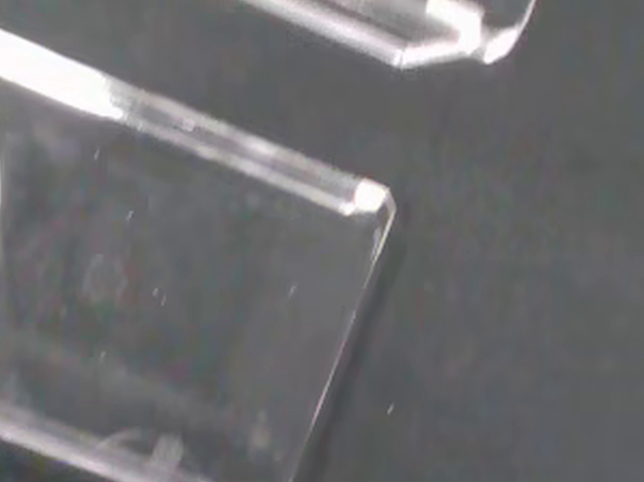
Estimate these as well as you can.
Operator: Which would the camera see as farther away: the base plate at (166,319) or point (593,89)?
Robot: Point (593,89)
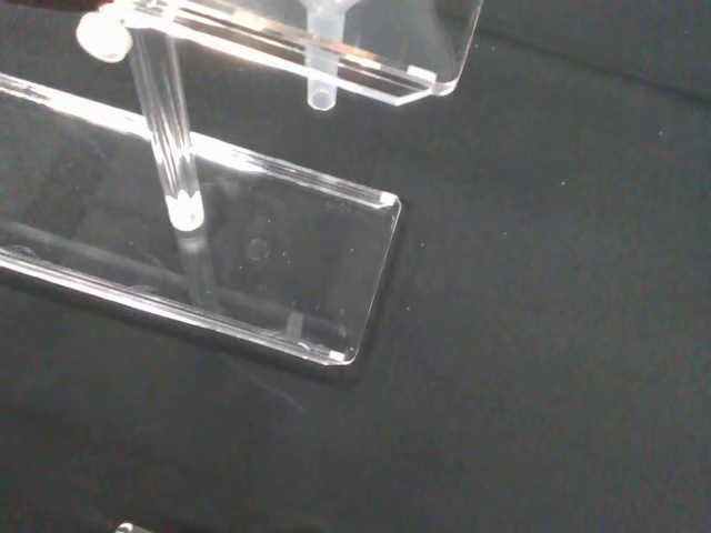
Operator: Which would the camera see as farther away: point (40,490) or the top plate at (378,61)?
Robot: Point (40,490)
